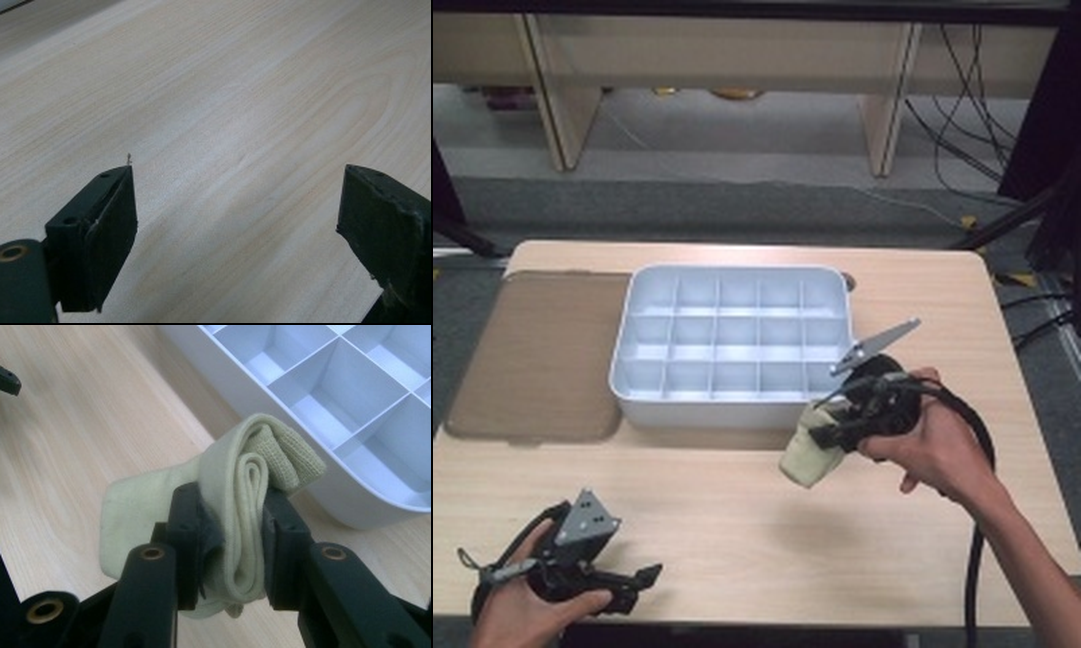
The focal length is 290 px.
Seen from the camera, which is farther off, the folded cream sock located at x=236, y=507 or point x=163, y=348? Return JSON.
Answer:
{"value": "point x=163, y=348"}
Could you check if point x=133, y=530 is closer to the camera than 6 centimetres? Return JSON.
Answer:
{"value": false}
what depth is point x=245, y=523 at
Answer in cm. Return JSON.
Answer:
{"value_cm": 8.3}
